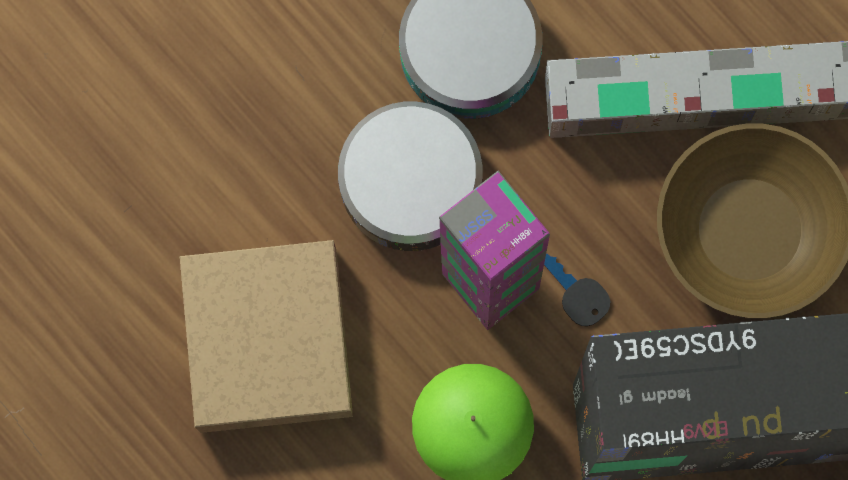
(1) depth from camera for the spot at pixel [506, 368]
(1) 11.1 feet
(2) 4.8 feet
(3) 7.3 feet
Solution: 2
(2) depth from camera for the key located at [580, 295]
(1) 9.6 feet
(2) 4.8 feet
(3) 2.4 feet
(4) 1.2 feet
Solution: 2
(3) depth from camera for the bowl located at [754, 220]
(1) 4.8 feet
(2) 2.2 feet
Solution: 1
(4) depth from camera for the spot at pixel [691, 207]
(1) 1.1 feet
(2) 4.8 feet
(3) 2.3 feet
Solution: 2
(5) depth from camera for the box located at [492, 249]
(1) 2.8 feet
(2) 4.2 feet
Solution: 2
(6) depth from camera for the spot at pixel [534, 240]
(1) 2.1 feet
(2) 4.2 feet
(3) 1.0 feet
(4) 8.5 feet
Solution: 2
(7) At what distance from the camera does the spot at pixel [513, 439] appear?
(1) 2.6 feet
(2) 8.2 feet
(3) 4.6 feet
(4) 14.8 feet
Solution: 3
